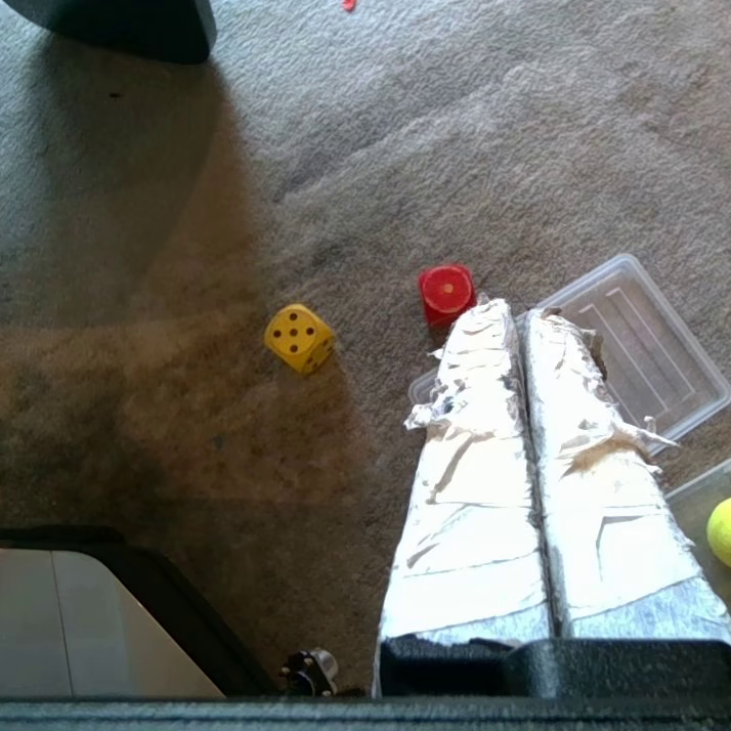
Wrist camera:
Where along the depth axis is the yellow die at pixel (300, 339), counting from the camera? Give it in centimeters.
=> About 61.4 centimeters.
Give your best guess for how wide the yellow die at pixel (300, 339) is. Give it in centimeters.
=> Close to 6.4 centimeters.
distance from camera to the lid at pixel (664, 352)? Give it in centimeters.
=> It's roughly 65.7 centimeters from the lens.
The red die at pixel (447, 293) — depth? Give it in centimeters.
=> Estimated at 62.6 centimeters.
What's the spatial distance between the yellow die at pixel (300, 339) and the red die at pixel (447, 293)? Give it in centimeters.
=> Approximately 14.4 centimeters.
